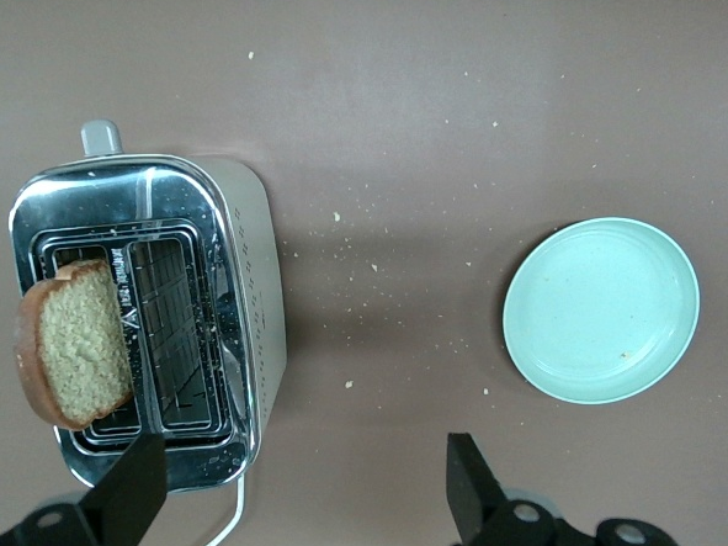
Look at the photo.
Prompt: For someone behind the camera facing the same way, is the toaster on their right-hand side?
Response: no

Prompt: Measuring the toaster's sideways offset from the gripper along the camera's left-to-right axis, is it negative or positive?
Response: negative

